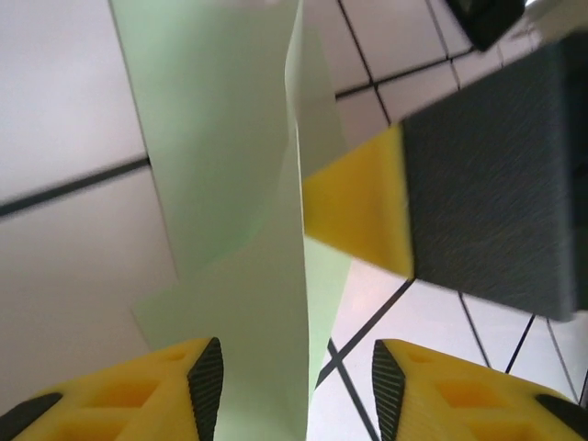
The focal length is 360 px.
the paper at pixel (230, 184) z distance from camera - 13.2 centimetres
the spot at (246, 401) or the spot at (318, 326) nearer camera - The spot at (246, 401)
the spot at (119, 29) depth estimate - 11.6 centimetres
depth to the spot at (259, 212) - 13.8 centimetres
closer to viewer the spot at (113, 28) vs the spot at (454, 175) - The spot at (454, 175)
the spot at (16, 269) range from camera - 9.1 centimetres
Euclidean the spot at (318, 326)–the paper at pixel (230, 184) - 6.6 centimetres
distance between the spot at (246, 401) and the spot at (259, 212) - 6.6 centimetres
